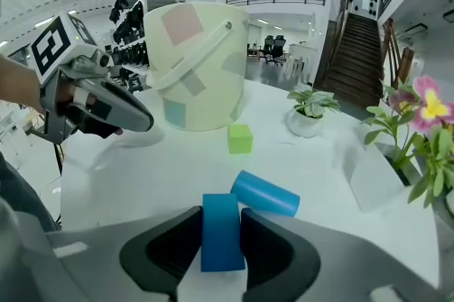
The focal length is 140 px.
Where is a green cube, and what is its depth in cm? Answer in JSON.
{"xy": [239, 138], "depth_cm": 17.1}
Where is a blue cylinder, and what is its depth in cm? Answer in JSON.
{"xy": [265, 194], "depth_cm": 11.3}
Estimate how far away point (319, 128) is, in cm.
20.4
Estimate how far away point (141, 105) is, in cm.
17.4
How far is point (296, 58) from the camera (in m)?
2.30
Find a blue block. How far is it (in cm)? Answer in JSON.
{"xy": [222, 231], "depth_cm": 9.7}
